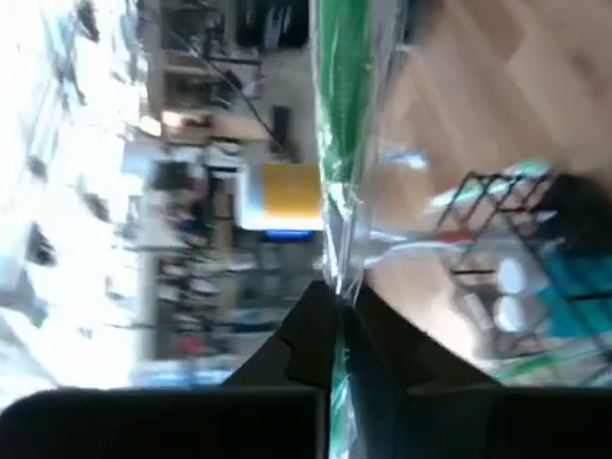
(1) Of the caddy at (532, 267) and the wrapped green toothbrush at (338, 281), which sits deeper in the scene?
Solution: the caddy
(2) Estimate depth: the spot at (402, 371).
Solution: 6.3 cm
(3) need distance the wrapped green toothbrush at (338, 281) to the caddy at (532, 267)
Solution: 20.1 cm
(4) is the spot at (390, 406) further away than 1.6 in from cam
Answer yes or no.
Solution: yes
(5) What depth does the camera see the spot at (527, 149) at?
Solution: 37.7 cm
